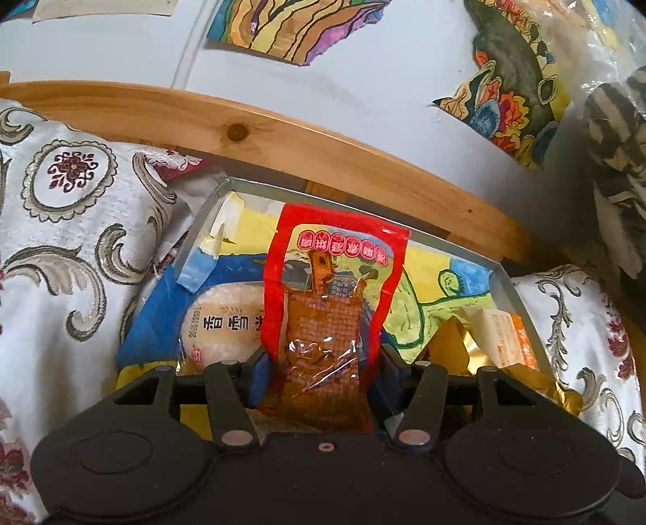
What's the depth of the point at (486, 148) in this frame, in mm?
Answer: Close to 367mm.
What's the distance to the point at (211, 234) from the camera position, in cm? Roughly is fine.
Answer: Around 24cm.
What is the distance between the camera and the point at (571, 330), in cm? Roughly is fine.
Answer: I'd say 28cm.
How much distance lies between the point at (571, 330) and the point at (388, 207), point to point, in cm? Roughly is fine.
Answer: Straight line: 28cm.
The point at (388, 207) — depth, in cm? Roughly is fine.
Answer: 33cm, roughly.
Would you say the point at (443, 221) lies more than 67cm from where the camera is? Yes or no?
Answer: no
